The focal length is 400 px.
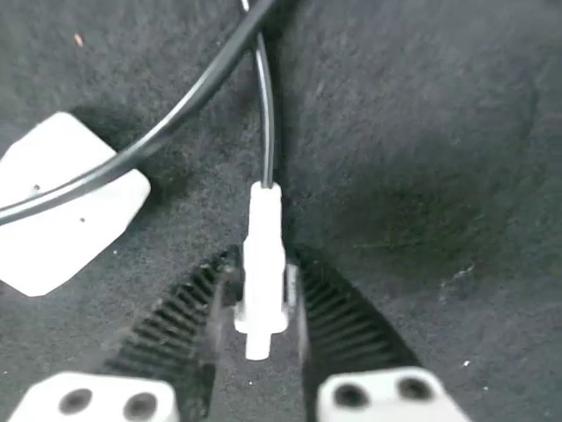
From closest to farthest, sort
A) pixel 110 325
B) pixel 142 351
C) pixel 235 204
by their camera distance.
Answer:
pixel 142 351 < pixel 235 204 < pixel 110 325

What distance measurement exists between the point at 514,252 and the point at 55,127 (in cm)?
12.5

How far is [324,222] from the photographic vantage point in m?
0.113

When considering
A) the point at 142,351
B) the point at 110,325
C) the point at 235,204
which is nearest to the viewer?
the point at 142,351

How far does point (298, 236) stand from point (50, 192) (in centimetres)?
6.4

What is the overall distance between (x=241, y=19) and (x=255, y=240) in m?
0.055

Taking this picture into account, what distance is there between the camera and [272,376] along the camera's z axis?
0.500ft

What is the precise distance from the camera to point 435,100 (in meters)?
0.093

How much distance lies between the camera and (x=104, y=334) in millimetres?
146

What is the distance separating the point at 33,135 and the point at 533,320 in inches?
5.98

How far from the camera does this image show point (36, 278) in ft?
0.354

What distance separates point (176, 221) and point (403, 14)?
0.079m

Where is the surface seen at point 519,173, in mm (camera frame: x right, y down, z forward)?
(62, -8, 101)

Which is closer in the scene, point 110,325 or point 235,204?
point 235,204

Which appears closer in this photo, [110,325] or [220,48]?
[220,48]

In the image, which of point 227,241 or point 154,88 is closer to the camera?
point 154,88

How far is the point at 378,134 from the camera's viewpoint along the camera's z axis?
0.098 metres

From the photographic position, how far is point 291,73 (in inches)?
3.61

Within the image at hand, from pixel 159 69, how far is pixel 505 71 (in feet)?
0.256

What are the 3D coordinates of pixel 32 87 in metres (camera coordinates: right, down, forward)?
(-0.059, -0.029, 0.097)

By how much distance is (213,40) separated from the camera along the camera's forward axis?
0.089 m

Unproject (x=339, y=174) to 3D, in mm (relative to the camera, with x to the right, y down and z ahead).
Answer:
(17, -8, 105)

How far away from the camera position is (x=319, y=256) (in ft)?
0.392
